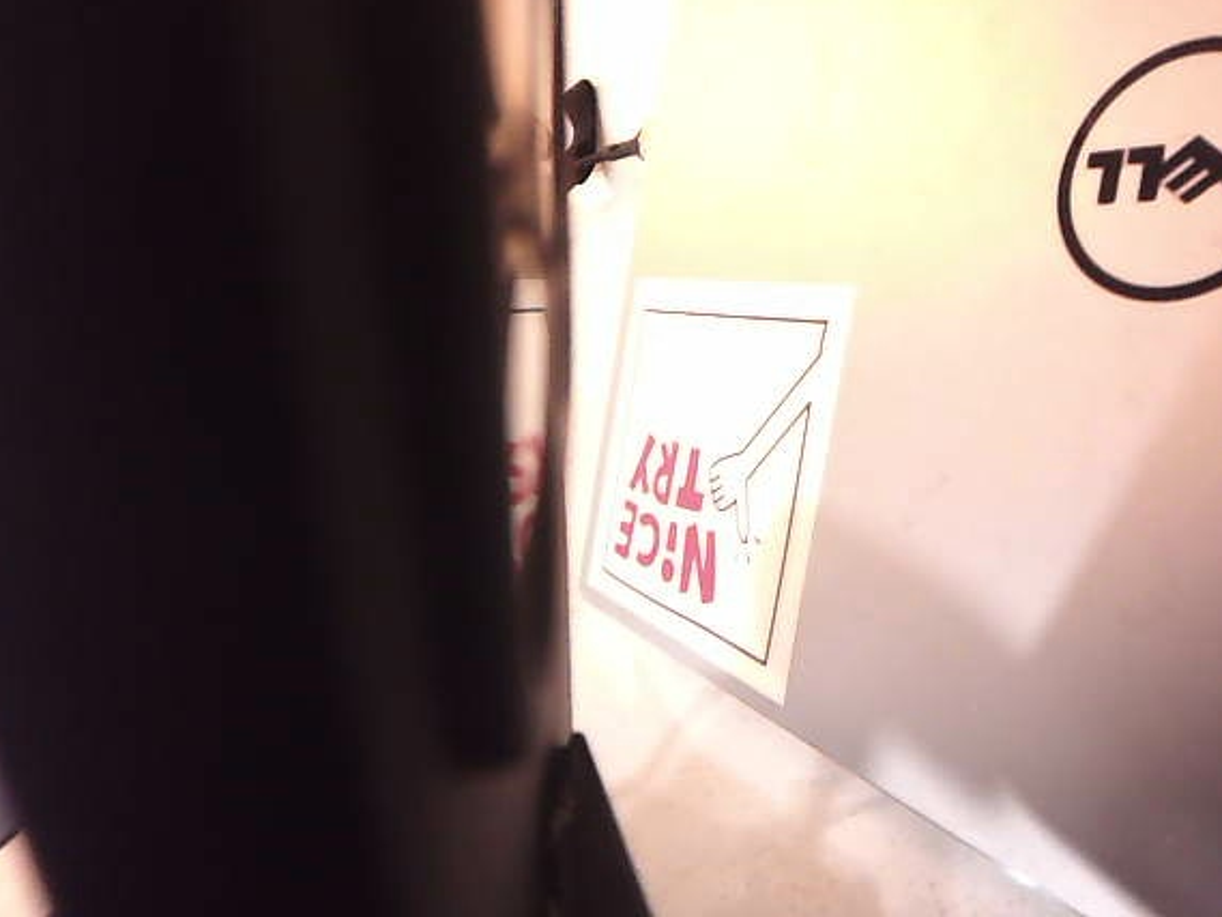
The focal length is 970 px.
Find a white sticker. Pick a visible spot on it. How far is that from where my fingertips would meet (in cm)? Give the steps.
Where the fingertips would meet: pixel (520, 778), depth ≈ 9.6 cm
White sticker: pixel (716, 454), depth ≈ 24.0 cm
Ahead = object depth - fingertip depth = 24.0 - 9.6 = 14.4 cm
Right of the fingertips ≈ 3.5 cm
Down from the fingertips ≈ -2.3 cm
Straight-line distance = √(ahead² + right² + down²) = √(14.4² + 3.5² + (-2.3)²) = 15.0 cm
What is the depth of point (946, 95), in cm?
19.1
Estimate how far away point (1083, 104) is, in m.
0.164
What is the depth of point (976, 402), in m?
0.175
